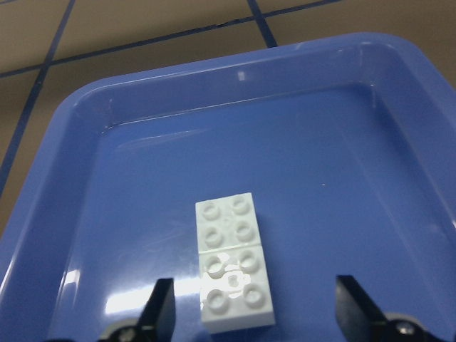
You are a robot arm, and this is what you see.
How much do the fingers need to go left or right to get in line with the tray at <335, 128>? Close to 63 mm right.
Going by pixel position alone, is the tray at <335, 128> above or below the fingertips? In the shot, the tray at <335, 128> is above the fingertips.
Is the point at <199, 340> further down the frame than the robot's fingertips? Yes.
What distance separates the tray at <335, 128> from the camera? 234 mm, roughly.
